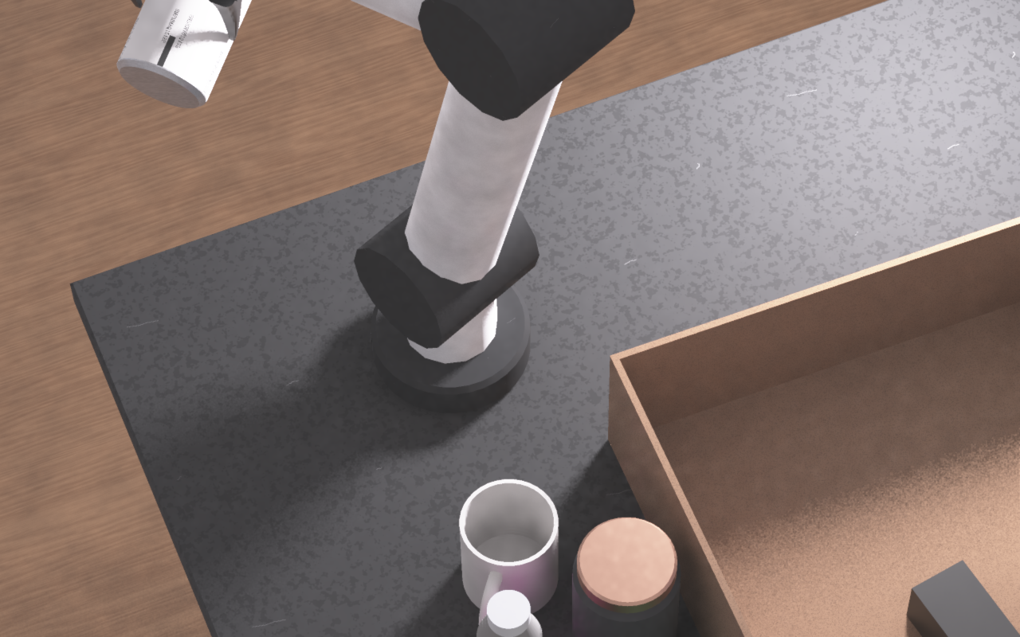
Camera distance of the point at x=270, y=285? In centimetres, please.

~251 cm

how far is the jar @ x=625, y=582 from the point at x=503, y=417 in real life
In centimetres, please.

~25 cm

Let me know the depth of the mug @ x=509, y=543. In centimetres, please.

~237 cm

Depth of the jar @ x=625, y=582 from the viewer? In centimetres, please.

~223 cm

